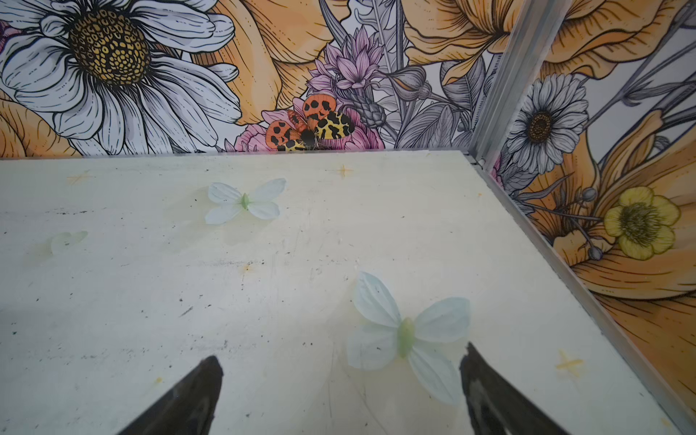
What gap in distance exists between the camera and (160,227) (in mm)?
281

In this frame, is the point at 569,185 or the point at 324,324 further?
the point at 569,185

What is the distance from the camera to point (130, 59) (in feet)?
1.101

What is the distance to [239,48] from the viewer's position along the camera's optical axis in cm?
33.6

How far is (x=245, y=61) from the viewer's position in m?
0.346

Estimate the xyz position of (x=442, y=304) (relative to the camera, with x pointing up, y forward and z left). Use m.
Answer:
(-0.064, 0.218, -0.090)

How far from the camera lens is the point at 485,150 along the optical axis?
0.423 metres

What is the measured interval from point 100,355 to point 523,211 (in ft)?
1.685

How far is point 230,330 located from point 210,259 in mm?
82

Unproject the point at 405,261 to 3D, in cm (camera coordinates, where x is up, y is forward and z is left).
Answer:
(-3.2, 25.0, -6.5)

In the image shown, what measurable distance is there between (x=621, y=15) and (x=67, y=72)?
669mm

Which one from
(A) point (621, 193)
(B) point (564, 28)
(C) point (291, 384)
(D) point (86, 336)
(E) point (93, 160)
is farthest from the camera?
(E) point (93, 160)

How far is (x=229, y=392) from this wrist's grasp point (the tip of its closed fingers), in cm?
12.4

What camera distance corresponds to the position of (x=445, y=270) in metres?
0.243

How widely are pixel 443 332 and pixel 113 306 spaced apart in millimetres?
287

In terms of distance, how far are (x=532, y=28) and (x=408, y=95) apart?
0.555 ft

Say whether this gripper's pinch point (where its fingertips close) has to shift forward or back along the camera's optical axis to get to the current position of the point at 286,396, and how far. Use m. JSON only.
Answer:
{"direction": "forward", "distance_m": 0.076}

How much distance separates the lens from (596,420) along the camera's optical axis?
0.162m

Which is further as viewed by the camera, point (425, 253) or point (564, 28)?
point (564, 28)

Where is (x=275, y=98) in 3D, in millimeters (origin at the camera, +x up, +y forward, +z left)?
(190, 382, 105)

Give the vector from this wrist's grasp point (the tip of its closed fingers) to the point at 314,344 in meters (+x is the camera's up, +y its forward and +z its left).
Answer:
(-0.036, 0.100, 0.021)

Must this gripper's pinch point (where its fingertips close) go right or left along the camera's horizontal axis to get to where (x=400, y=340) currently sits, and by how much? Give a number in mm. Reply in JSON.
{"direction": "right", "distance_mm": 48}

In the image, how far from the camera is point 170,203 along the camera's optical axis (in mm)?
310

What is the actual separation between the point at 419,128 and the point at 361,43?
160 millimetres

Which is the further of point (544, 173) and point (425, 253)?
point (544, 173)

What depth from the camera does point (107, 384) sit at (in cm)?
17.4

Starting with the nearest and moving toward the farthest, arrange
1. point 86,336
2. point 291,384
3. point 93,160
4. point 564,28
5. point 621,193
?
point 291,384, point 86,336, point 621,193, point 564,28, point 93,160
